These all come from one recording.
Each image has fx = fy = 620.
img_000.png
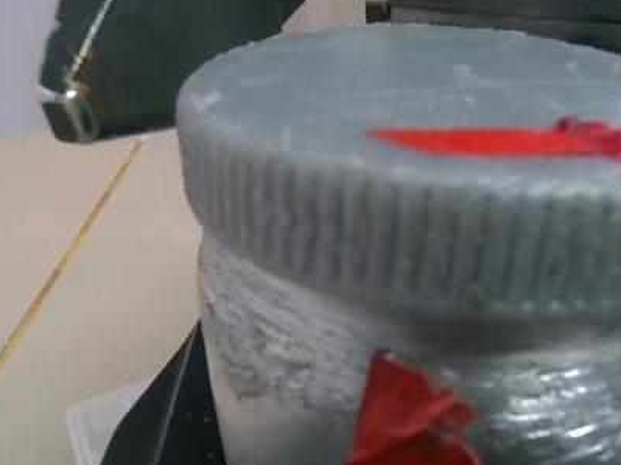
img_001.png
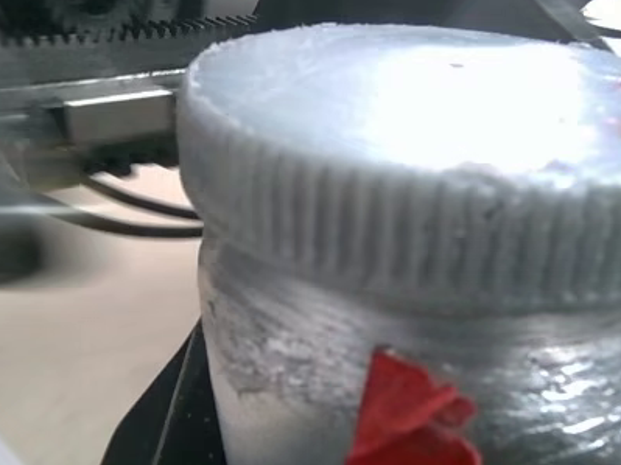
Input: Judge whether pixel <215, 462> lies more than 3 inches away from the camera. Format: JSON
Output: {"result": false}
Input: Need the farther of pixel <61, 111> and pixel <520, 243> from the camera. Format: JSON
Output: {"result": "pixel <61, 111>"}
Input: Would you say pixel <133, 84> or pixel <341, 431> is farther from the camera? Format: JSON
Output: {"result": "pixel <133, 84>"}
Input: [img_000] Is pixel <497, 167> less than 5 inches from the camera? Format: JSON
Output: {"result": true}
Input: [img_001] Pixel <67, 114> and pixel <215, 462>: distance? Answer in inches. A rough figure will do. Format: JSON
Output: {"result_in": 2}
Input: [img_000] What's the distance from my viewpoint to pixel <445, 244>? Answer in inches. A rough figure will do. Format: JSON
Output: {"result_in": 2}
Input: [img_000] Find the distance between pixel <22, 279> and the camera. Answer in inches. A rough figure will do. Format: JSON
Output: {"result_in": 15}
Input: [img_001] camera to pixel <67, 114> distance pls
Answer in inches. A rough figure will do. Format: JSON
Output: {"result_in": 4}
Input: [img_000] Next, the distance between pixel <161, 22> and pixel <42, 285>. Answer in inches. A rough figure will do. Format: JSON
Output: {"result_in": 13}
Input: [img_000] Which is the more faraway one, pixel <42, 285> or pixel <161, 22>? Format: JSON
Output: {"result": "pixel <42, 285>"}
